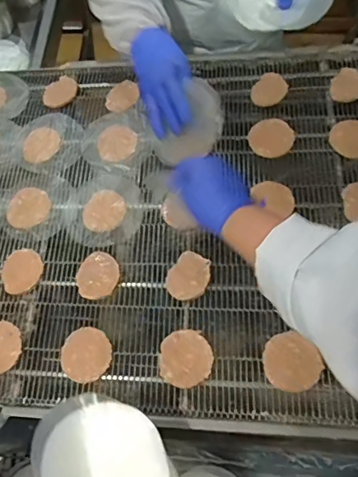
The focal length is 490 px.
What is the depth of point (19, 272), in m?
0.71
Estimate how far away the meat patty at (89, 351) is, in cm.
63.5
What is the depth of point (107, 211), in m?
0.73
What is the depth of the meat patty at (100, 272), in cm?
68.7
